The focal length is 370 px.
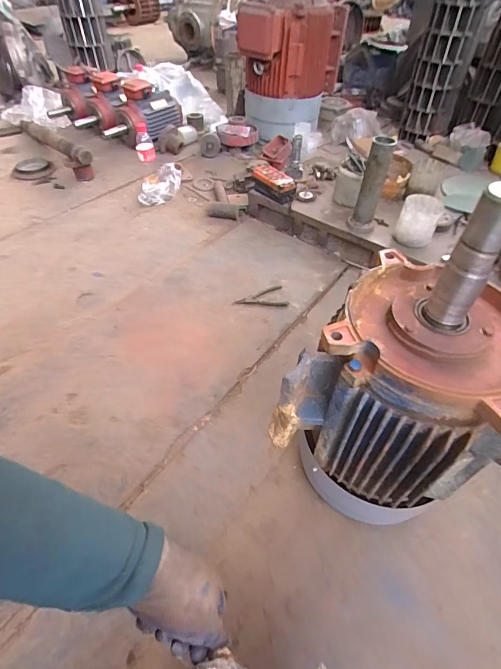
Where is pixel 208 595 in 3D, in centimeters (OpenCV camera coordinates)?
(-4.1, 25.6, 36.1)

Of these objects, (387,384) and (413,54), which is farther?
(413,54)

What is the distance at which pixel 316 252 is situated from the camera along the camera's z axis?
3.858ft

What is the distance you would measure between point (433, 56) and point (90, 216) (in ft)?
5.20

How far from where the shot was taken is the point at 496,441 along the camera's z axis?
40.4cm

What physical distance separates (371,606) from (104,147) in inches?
71.77

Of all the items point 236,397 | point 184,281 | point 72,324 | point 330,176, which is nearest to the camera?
point 236,397

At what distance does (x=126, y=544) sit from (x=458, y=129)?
1.75 metres

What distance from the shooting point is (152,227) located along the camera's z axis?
1226 millimetres

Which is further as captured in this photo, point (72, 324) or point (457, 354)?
point (72, 324)

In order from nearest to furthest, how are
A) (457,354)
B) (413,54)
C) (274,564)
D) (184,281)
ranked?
(457,354) < (274,564) < (184,281) < (413,54)

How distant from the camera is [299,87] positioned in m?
1.64

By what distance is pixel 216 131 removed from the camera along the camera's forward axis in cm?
164.9

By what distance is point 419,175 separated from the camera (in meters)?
1.18

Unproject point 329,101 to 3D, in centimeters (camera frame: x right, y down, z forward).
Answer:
(39.6, -117.2, 184.5)

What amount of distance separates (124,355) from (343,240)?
737mm

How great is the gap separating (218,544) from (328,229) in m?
0.92

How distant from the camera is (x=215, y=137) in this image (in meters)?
1.60

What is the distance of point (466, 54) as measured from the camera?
1.55 m

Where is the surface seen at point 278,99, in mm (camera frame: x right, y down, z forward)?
(126, -1058, 1654)

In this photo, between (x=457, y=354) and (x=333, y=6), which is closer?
(x=457, y=354)

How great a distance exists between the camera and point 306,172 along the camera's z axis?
4.510ft

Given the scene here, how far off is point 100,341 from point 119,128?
1115mm
